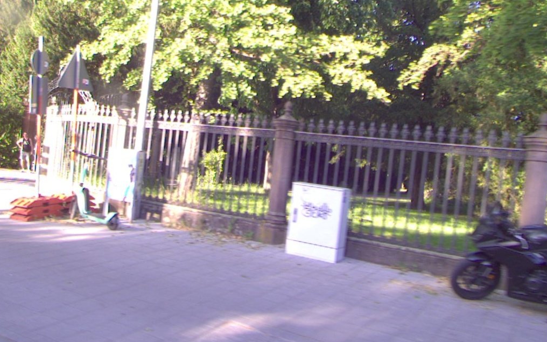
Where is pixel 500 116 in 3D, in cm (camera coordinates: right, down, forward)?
(771, -180, 1856)

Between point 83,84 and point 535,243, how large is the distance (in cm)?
791

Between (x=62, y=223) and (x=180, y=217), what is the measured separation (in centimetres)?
203

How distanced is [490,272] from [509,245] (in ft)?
1.66

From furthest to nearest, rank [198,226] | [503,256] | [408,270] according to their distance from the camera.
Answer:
[198,226] → [408,270] → [503,256]

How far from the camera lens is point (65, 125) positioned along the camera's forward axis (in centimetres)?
1172

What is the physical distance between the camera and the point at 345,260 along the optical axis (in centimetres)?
783

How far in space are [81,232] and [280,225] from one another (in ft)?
10.3

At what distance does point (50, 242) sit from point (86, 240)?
51cm

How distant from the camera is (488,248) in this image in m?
5.99

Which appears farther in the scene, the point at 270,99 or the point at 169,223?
the point at 270,99

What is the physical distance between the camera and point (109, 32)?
1168 centimetres

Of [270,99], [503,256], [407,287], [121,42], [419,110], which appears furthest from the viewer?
[419,110]

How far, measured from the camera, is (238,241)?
8.70 metres

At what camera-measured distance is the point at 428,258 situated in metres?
7.49

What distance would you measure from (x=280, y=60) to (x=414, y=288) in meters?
6.22

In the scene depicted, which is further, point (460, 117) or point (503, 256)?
point (460, 117)

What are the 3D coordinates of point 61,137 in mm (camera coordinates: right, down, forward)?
(-4837, -737, 11846)

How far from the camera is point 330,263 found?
7.61 meters

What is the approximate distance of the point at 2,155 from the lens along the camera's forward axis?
2376cm

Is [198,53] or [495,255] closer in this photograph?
[495,255]

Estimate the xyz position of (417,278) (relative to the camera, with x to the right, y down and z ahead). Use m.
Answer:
(1.92, 1.38, 7.24)

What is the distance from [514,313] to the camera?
609cm
